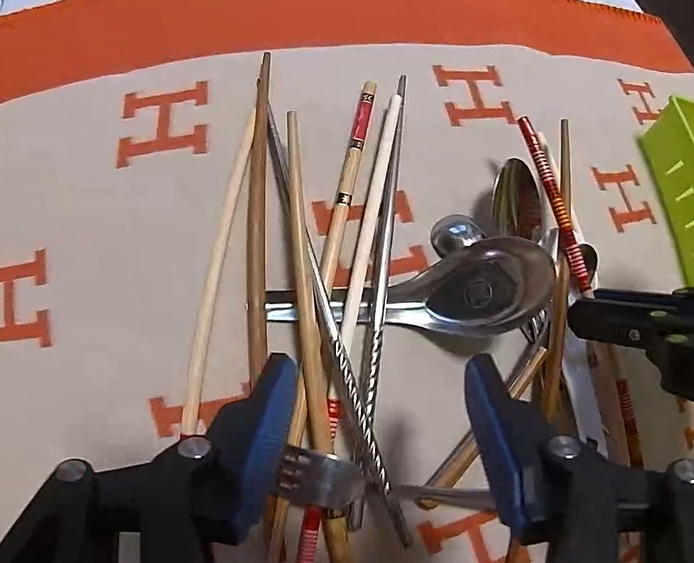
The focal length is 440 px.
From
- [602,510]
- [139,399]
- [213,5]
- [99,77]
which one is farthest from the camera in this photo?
[213,5]

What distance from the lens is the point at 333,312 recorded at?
18.6 cm

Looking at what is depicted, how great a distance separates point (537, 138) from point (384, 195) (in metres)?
0.097

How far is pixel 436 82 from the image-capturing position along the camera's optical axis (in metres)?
0.236

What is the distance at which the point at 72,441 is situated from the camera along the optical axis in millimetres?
152

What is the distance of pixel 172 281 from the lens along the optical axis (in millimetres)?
179

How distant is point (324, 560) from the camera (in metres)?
0.157

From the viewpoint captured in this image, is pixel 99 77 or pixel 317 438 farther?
pixel 99 77

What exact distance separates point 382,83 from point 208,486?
0.219 meters

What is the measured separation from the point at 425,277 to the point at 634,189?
176 mm

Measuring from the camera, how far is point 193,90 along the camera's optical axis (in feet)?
0.676

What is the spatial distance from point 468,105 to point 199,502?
0.782 feet

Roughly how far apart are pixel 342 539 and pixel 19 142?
0.808 ft

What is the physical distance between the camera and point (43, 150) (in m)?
0.182

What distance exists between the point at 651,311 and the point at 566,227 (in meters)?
0.059

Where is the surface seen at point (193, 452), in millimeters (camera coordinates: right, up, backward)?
(-30, -34, -78)

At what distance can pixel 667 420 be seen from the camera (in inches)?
7.99

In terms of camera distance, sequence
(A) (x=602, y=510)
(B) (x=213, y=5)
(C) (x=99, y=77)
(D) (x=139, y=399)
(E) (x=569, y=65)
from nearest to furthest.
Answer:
(A) (x=602, y=510) < (D) (x=139, y=399) < (C) (x=99, y=77) < (B) (x=213, y=5) < (E) (x=569, y=65)

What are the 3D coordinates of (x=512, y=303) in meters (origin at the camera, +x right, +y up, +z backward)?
(0.069, -0.010, -0.176)

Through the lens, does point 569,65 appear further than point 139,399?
Yes

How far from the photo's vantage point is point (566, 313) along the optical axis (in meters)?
0.189

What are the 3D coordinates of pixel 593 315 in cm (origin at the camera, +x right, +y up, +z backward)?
(10.9, -1.7, -17.5)

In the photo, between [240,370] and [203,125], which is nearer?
[240,370]
